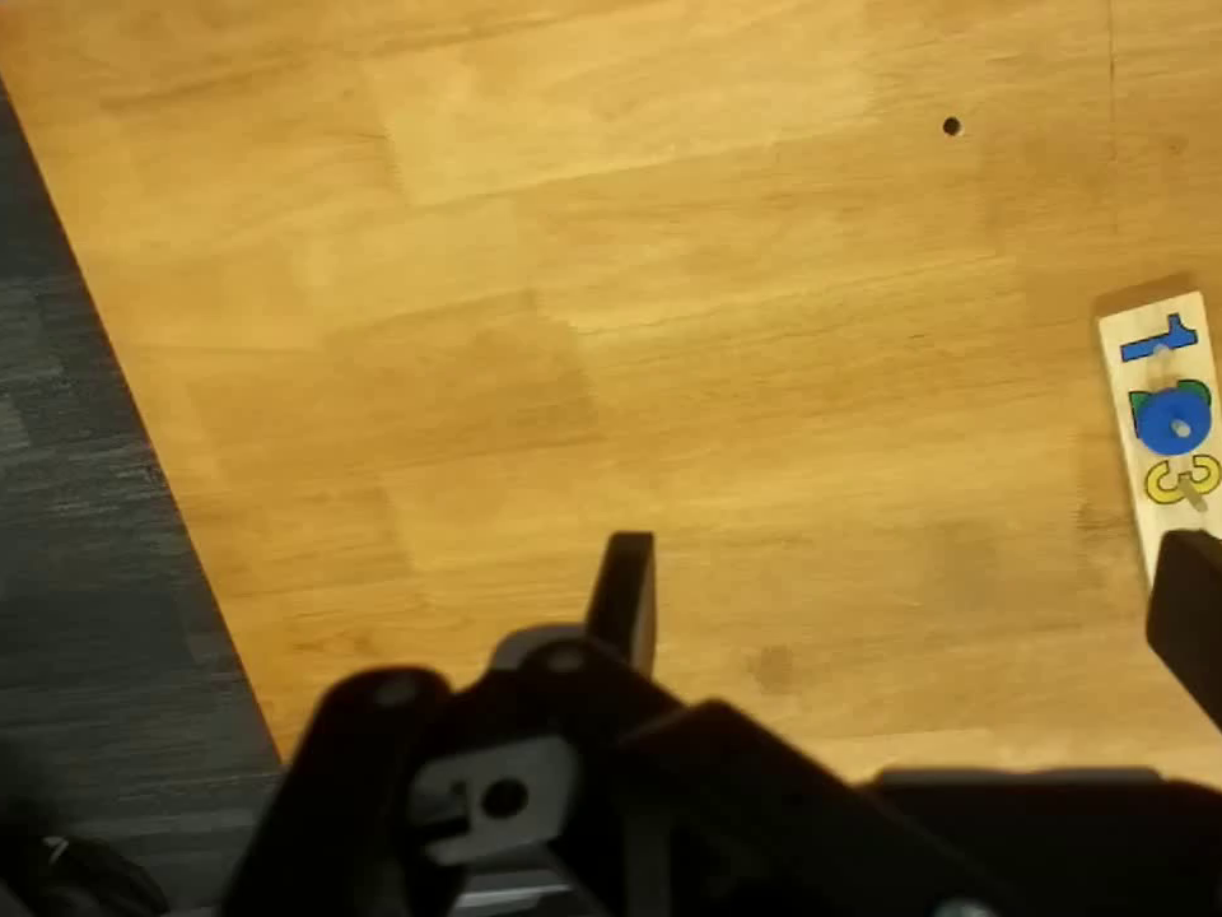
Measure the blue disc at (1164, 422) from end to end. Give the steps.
True span: about 3.9 cm
Opposite edges: (1137, 427), (1211, 415)
Span in pixels = sqrt((1211 - 1137)^2 + (427 - 415)^2) = 75 px
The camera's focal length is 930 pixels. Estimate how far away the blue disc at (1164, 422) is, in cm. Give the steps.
Depth = focal length * true span / span in pixels = 930 * 3.9 / 75 = 48.4 cm
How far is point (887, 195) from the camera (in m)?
0.502
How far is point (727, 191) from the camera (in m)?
0.511
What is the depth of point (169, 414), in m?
0.602
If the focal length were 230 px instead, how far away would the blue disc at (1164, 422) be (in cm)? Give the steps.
Depth = focal length * true span / span in pixels = 230 * 3.9 / 75 = 12.0 cm
